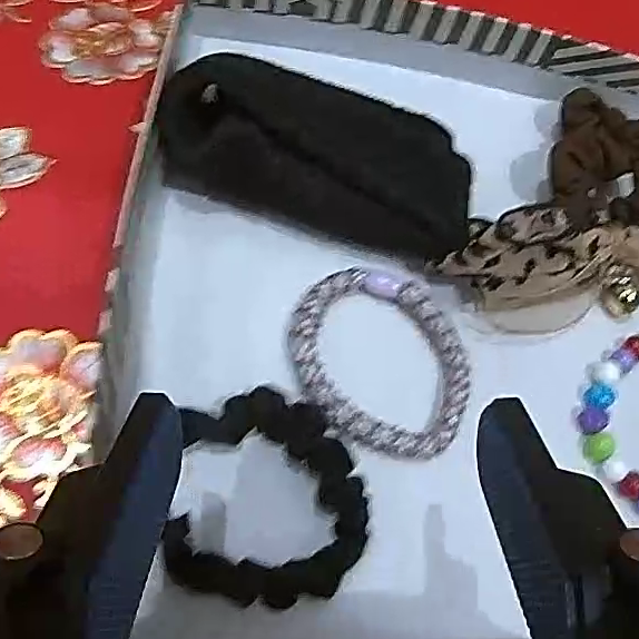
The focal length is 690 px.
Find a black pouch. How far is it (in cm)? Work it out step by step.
Position in the image: (252, 134)
Edge pixels: (159, 102), (468, 205)
Span in pixels = sqrt((468 - 159)^2 + (205 - 102)^2) = 326 px
True span ≈ 10.5 cm
Distance = focal length * true span / span in pixels = 690 * 10.5 / 326 = 22.2 cm
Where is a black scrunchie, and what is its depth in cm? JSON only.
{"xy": [294, 425], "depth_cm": 19.0}
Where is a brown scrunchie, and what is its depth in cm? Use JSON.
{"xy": [603, 144], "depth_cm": 24.3}
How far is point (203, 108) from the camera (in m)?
0.205
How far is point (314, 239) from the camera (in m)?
0.232
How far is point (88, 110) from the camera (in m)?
0.242
